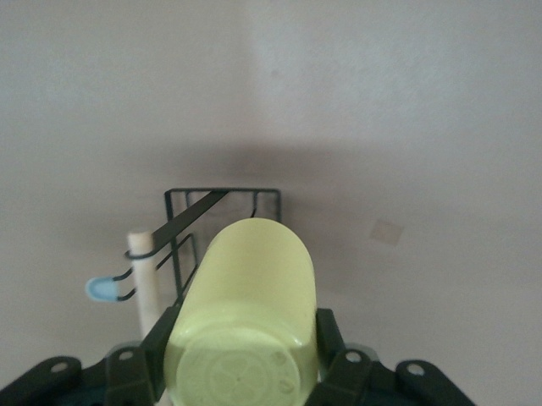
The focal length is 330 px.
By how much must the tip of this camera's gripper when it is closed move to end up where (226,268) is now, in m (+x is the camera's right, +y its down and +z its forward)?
(-0.011, -0.030, -0.013)

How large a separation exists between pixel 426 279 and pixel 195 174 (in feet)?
0.921

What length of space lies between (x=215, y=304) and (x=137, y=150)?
0.968 feet

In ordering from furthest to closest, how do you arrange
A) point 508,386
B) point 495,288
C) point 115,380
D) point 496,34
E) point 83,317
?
point 83,317, point 508,386, point 495,288, point 496,34, point 115,380

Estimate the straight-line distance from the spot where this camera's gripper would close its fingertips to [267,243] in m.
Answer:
0.041

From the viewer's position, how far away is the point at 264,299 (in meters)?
0.129

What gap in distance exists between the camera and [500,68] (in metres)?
0.293

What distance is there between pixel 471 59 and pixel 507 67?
0.106ft

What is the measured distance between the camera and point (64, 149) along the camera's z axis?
384 mm

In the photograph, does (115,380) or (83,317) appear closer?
(115,380)

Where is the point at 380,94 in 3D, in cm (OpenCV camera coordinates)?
(10.4, -10.6, 31.5)

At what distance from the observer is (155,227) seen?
39.4cm

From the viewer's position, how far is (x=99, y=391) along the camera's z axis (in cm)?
10.1

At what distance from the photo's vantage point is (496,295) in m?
0.349

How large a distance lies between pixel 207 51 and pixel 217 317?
0.954 feet

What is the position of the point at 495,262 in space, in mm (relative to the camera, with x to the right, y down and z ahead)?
(233, 61, 340)

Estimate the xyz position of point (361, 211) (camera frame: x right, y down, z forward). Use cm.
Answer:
(9.4, 0.8, 34.9)

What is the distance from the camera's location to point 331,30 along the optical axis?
1.008 feet

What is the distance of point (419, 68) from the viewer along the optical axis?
0.304 meters

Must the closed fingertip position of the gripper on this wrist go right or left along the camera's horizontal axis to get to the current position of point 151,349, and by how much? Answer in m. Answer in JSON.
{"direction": "left", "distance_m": 0.034}

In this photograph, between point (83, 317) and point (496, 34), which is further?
point (83, 317)

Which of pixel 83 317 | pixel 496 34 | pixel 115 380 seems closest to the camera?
pixel 115 380

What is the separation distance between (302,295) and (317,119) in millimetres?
227

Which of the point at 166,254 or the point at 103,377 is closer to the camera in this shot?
the point at 103,377

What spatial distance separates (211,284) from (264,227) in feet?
0.191

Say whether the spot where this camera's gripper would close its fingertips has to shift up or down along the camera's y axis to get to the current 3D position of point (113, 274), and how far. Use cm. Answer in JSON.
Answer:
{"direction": "down", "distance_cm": 3.1}

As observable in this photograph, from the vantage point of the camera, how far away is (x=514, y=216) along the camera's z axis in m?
0.325
